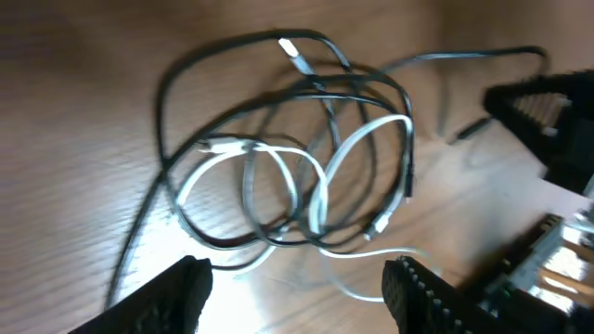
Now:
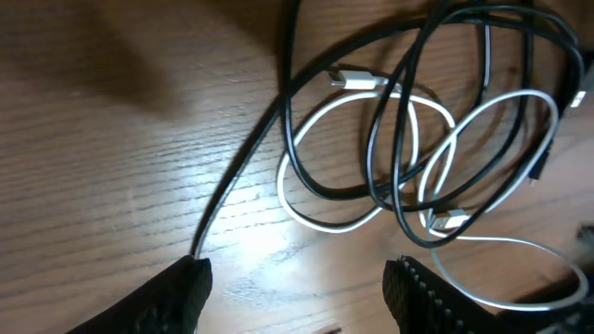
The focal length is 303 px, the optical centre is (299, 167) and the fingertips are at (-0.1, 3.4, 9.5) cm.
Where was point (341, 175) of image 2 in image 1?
[232, 227]
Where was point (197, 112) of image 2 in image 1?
[95, 197]
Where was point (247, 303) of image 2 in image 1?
out of view
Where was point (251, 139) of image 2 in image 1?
[144, 207]
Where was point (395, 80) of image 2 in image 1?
[255, 141]
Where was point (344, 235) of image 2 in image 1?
[252, 275]
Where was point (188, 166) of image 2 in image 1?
[96, 242]
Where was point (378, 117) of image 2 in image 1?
[249, 172]
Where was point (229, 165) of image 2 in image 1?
[129, 230]
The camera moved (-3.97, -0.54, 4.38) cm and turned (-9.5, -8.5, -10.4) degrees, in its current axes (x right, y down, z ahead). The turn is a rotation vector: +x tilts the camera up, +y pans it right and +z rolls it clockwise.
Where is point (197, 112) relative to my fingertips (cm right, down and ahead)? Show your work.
Same point in image 1: (95, 197)
Lens distortion: small
With the camera's turn undone = (95, 197) rotated by (9.5, 8.5, 10.4) degrees = (156, 116)
Shift in x = 156 - 197 = -41 px
Pixels from centre = 156 - 299 = -143 px
Depth = (focal length · move right - pixels from centre · move ahead) / shift = (303 · (-3.97) - (-143) · 4.38) / (-41) = (-1202.91 - (-626.34)) / (-41) = -576.57 / (-41) = 14.1 cm
Right of the camera = (x - centre x) · depth / focal length = (197 - 299) · 14.1 / 303 = -4.7 cm
Down from the camera = (y - centre y) · depth / focal length = (112 - 167) · 14.1 / 303 = -2.6 cm
From the fingertips = (right, down, depth) - fingertips = (-4.7, -2.6, 14.1) - (-0.1, 3.4, 9.5) = (-4.6, -6.0, 4.6) cm
Is that point where the fingertips would close? no
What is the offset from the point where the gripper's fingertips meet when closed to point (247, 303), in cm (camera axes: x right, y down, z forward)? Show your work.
Same point in image 1: out of view, so can't triangulate
Estimated depth ≈ 19.6 cm
Right of the camera = (x - centre x) · depth / focal length = (247 - 299) · 19.6 / 303 = -3.4 cm
Down from the camera = (y - centre y) · depth / focal length = (303 - 167) · 19.6 / 303 = 8.8 cm
From the fingertips = (right, down, depth) - fingertips = (-3.4, 8.8, 19.6) - (-0.1, 3.4, 9.5) = (-3.3, 5.4, 10.1) cm
Is that point where the fingertips would close? no
